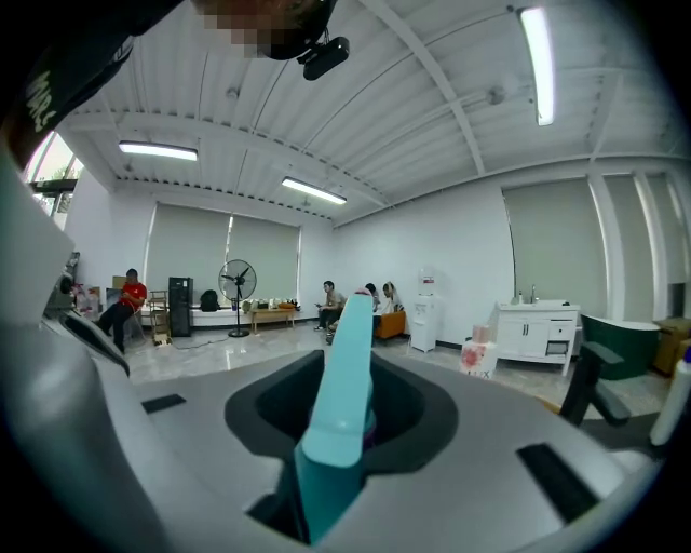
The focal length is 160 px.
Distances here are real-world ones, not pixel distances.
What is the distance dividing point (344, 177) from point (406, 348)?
2.98m

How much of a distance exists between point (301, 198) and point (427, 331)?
3528 mm

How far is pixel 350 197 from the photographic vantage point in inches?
129.91

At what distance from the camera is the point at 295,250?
13.359 feet

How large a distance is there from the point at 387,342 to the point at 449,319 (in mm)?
1129

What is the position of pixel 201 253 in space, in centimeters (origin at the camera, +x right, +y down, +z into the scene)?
(-310.0, -46.1, 279.8)

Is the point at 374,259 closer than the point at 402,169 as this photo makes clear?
No

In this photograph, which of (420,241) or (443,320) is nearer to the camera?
(443,320)

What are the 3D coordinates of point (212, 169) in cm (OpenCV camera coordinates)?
(-226.7, -179.0, 199.8)

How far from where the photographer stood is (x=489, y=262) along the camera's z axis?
1.94m

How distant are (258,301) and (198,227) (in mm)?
2148

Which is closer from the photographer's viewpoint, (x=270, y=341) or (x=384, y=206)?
(x=270, y=341)

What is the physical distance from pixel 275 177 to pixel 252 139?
101.5cm

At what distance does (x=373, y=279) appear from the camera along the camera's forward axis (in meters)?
3.57

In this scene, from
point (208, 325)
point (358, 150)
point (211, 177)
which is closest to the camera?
point (358, 150)

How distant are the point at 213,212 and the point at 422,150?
164.87 inches

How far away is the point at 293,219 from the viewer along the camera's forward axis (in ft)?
12.88

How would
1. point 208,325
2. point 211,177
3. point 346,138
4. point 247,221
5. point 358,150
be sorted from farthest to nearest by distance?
point 247,221, point 208,325, point 211,177, point 358,150, point 346,138

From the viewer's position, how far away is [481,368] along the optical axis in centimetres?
23.9

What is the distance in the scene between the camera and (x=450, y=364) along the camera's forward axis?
69.00 inches

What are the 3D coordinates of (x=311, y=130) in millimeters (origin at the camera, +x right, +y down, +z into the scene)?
(-424, -1765, 1580)

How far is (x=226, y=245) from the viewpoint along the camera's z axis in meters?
3.11

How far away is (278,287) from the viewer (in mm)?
3768
